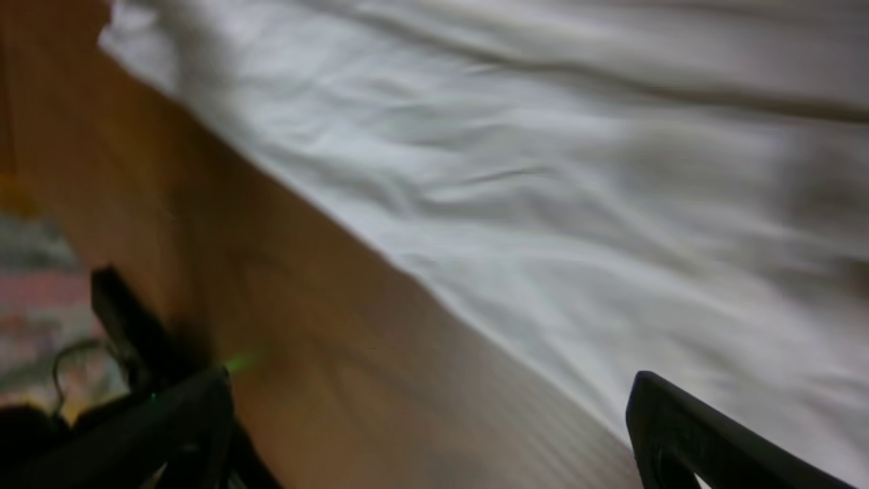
the white cloth at (589,156) offset from fingertips along pointing direction: 7.7 cm
jaw alignment to the white cloth at (589,156): right 5.4 cm and up 3.5 cm
